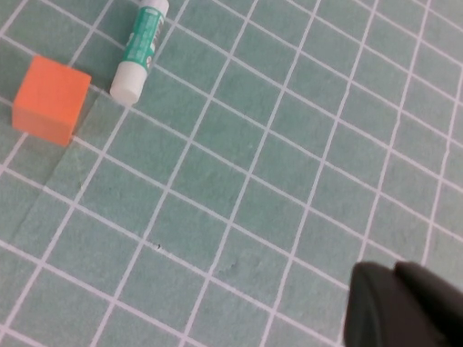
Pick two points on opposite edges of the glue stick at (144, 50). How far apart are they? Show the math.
True size ≈ 1.9 cm
Opposite edges: (127, 44), (154, 54)
Size in the image = √((154 − 127)² + (54 − 44)²) = 29 px
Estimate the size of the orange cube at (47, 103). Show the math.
True size ≈ 4.8 cm
Opposite edges: (36, 136), (62, 64)
Size in the image = √((62 − 36)² + (136 − 64)²) = 77 px
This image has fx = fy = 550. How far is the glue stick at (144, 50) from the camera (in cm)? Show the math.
Distance from the camera = focal length × true size ÷ size in the image = 550 × 1.9 ÷ 29 = 36.0 cm
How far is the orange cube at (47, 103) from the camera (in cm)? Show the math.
Distance from the camera = focal length × true size ÷ size in the image = 550 × 4.8 ÷ 77 = 34.3 cm
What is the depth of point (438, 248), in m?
0.420
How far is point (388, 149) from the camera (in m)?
0.439
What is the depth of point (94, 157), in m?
0.358
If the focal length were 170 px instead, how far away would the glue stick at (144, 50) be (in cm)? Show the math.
Distance from the camera = focal length × true size ÷ size in the image = 170 × 1.9 ÷ 29 = 11.1 cm
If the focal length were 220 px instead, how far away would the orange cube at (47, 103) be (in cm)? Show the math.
Distance from the camera = focal length × true size ÷ size in the image = 220 × 4.8 ÷ 77 = 13.7 cm
